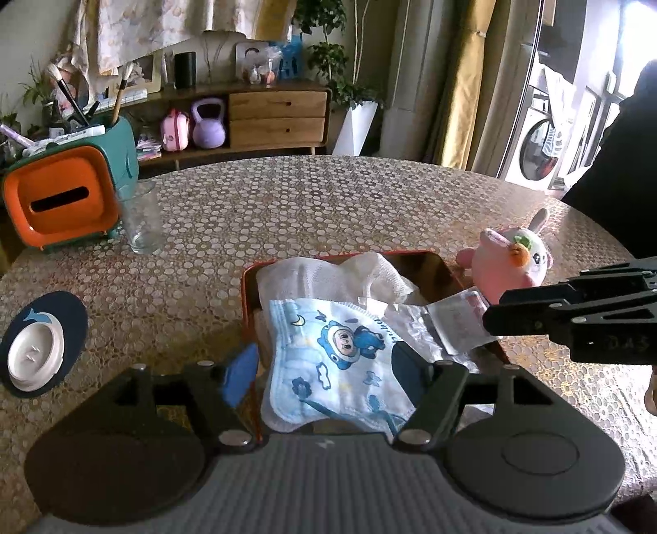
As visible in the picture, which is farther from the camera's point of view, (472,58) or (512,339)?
(472,58)

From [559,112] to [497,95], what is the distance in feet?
1.983

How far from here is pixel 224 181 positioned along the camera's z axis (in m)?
0.485

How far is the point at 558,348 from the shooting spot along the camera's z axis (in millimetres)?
282

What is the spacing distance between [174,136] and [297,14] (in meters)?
0.907

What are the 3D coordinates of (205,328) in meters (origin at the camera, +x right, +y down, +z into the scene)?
(-0.112, 0.051, 0.269)

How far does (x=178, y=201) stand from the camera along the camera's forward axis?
43.0 cm

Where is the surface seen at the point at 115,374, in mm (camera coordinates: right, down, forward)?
(-187, 89, 217)

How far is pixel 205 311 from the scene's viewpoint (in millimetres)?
284

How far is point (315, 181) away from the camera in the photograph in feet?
1.664

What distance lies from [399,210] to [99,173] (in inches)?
16.87

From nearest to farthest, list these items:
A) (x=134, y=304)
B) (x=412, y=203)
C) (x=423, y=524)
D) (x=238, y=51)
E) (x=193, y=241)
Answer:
1. (x=423, y=524)
2. (x=134, y=304)
3. (x=193, y=241)
4. (x=412, y=203)
5. (x=238, y=51)

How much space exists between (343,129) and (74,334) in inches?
64.28

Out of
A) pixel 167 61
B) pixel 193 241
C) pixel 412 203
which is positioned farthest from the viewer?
pixel 167 61

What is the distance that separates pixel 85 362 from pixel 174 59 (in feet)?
5.595

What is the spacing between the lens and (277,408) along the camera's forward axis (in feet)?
0.446

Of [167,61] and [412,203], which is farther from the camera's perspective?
[167,61]

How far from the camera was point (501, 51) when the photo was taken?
1.098 m

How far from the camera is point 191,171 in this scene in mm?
509

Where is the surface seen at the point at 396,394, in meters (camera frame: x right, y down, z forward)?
(0.041, 0.070, 0.168)

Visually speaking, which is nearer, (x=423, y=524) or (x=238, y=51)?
(x=423, y=524)

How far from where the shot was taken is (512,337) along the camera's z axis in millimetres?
291

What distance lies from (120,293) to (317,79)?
5.485 feet
